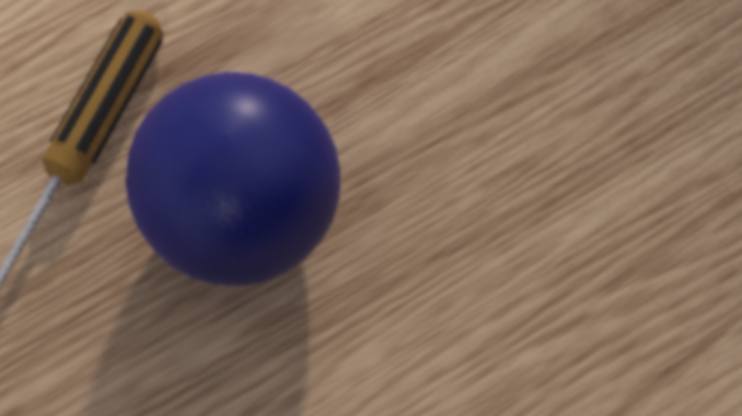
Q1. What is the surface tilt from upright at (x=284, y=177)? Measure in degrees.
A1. 54

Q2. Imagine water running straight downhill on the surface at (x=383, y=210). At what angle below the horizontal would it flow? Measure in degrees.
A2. 0

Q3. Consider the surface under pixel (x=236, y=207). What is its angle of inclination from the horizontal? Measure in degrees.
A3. 35

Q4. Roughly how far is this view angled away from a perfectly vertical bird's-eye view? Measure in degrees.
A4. 18

